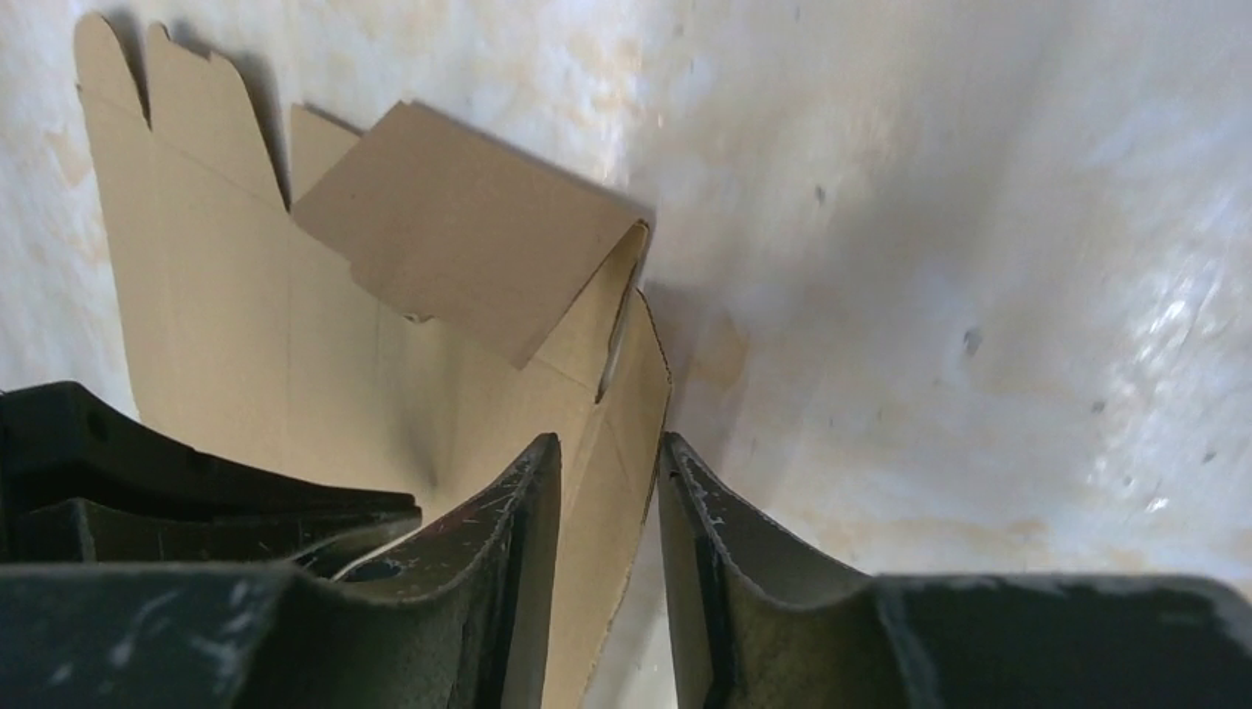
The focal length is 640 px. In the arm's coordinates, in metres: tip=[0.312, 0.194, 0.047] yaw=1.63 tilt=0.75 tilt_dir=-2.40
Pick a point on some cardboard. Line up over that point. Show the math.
Cardboard: at (288, 375)
Where the gripper would land: (668, 404)
Error right in the image ≈ -0.182 m
Error up in the image ≈ -0.025 m (measured parallel to the ground, though from here the point appears above the landing spot)
Image right, in the arm's axes = (cos(yaw), sin(yaw)) = (cos(1.63), sin(1.63)) = (-0.059, 0.998)
Image up, in the arm's axes = (-sin(yaw), cos(yaw)) = (-0.998, -0.059)
Move = error right * image right + error up * image up = -0.182 * (-0.059, 0.998) + (-0.025) * (-0.998, -0.059) = (0.036, -0.180) m
Target = tip + move = (0.312, 0.194) + (0.036, -0.180) = (0.348, 0.014) m
Length of the move = sqrt(0.036^2 + (-0.180)^2) = 0.184 m
Lined up before the move (within 0.02 m)? 0.184 >= 0.02, so no
